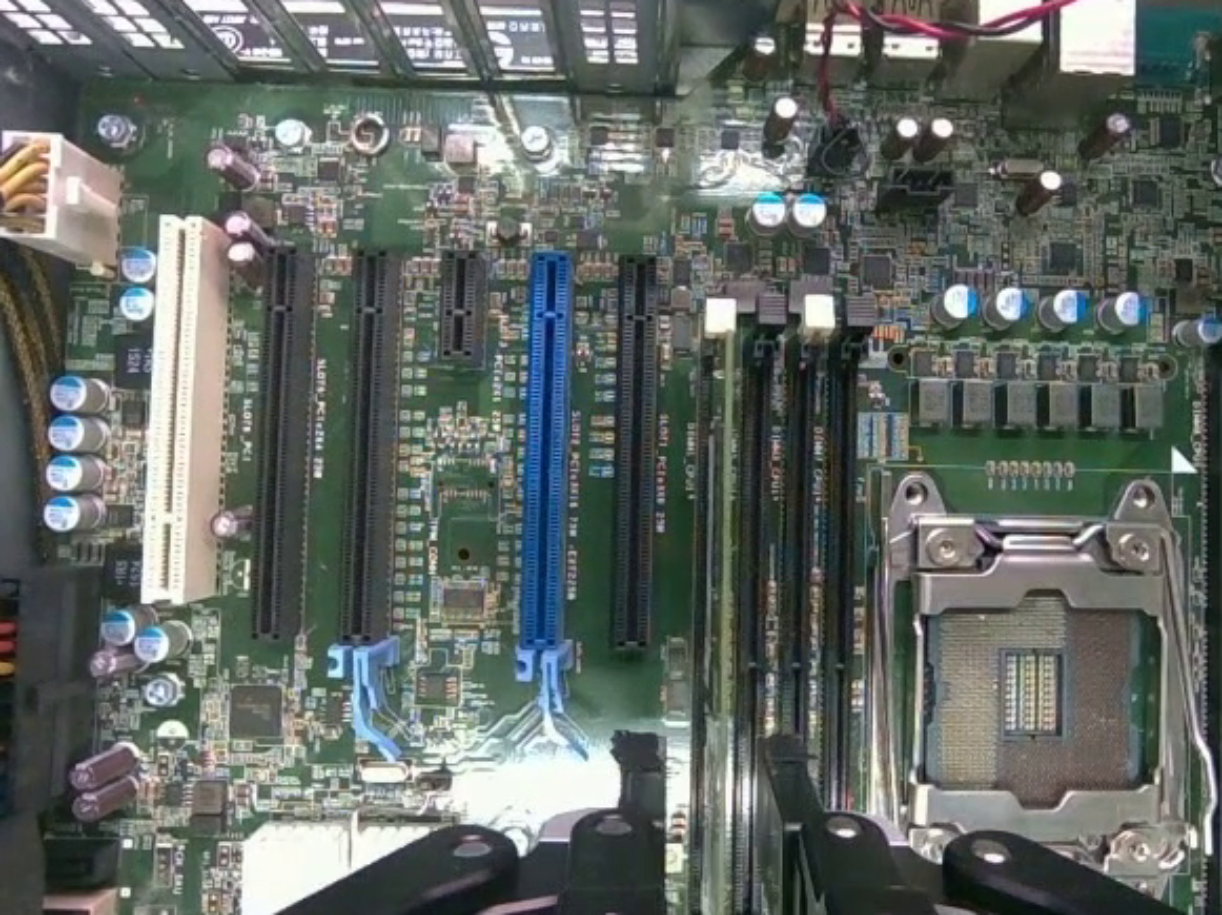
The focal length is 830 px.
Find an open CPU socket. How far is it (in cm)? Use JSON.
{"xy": [1031, 676], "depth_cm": 19.6}
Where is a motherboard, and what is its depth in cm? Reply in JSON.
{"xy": [463, 571], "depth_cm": 19.6}
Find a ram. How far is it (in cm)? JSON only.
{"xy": [724, 613], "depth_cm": 19.5}
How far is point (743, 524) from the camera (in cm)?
19.7
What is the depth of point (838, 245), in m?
0.202
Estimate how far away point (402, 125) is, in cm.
20.0
